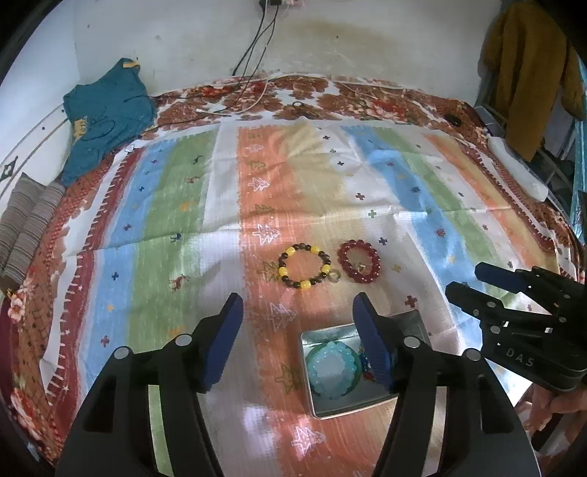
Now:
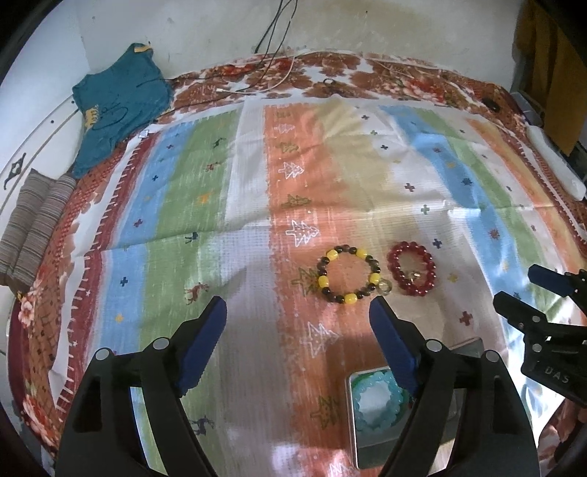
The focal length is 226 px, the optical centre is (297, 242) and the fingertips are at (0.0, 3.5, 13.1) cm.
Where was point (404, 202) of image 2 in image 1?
[353, 208]
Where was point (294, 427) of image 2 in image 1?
[262, 390]
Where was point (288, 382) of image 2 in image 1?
[254, 351]
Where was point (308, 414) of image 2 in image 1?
[273, 379]
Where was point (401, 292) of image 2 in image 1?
[349, 280]
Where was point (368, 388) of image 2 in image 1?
[323, 356]
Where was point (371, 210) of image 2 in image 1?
[324, 215]
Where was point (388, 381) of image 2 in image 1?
[341, 350]
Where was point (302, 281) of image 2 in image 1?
[265, 271]
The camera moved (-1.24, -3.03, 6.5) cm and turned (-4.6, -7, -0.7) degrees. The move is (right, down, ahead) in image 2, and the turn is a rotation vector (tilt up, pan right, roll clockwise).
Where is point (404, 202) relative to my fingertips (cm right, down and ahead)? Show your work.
In image 1: (353, 208)
Lens distortion: too large to triangulate
Estimated depth ≈ 31.3 cm
Right of the camera ≈ 16.2 cm
Down from the camera ≈ -6.0 cm
Offset = (right, down, depth) − fingertips = (16.2, -6.0, 31.3) − (0.0, 3.5, 13.1) = (16.2, -9.5, 18.2) cm
Between the fingers? no
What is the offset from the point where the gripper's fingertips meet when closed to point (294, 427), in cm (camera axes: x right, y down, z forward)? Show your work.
In image 1: (262, 390)
Lens distortion: too large to triangulate
Estimated depth ≈ 16.7 cm
Right of the camera ≈ -0.3 cm
Down from the camera ≈ 18.3 cm
Offset = (right, down, depth) − fingertips = (-0.3, 18.3, 16.7) − (0.0, 3.5, 13.1) = (-0.3, 14.8, 3.6) cm
Between the fingers? no
